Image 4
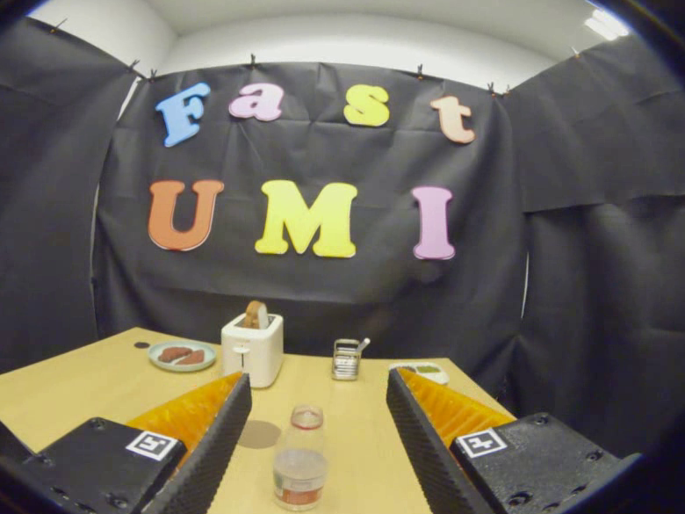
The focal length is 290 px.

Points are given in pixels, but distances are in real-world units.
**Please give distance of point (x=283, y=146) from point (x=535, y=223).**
~1.060 m

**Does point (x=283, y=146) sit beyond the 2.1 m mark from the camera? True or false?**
false

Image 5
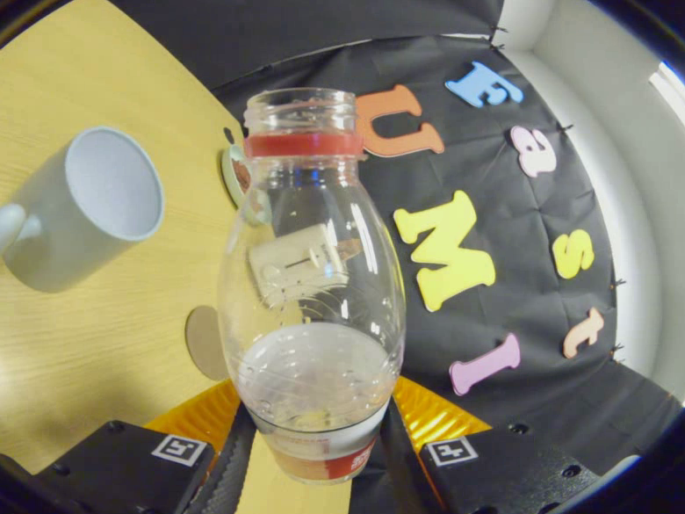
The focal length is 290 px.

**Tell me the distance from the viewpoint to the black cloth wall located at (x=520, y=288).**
~0.862 m

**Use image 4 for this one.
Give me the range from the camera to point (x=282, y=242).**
~0.973 m

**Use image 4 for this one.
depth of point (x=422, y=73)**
~1.143 m

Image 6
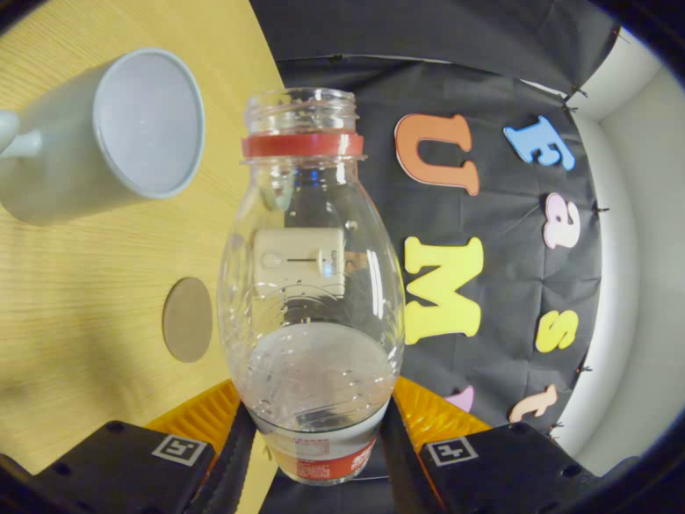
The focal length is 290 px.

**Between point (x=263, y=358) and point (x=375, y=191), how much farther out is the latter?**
~0.764 m

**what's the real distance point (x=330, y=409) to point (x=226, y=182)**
~0.449 m

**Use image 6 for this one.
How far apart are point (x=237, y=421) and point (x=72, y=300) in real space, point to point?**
~0.184 m

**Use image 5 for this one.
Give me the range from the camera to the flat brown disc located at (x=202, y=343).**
~0.311 m

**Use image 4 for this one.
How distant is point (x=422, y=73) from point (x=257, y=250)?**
~1.292 m

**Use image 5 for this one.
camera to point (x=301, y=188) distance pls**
~0.077 m

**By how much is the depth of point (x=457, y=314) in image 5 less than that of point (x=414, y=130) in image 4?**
0.222 m

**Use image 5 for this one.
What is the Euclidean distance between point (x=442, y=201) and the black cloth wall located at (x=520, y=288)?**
~0.443 m

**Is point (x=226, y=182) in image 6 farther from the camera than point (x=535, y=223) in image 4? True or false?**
false

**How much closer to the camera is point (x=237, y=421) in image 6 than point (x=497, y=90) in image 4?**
1.061 m

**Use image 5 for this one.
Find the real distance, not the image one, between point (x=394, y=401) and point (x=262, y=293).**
~0.081 m

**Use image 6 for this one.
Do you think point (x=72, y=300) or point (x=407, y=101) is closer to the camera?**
point (x=72, y=300)

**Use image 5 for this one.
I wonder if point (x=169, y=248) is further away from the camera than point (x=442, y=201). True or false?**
false

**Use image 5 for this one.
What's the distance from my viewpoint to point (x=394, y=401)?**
~0.108 m

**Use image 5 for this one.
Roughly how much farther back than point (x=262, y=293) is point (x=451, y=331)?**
~0.749 m

